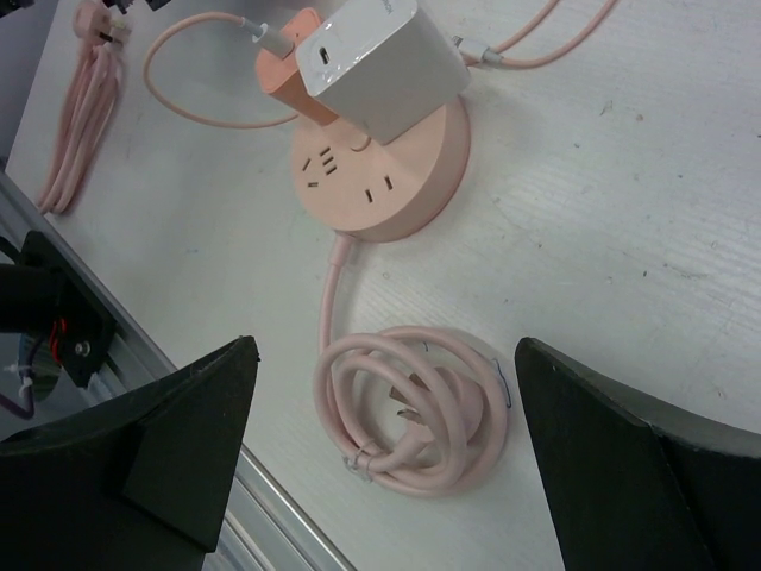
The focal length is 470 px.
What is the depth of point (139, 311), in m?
0.39
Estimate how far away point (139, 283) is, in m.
0.39
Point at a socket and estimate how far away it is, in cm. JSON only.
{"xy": [392, 190], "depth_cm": 23.0}
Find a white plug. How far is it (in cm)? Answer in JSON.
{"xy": [381, 54], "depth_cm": 17.6}
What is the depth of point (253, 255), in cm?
32.0
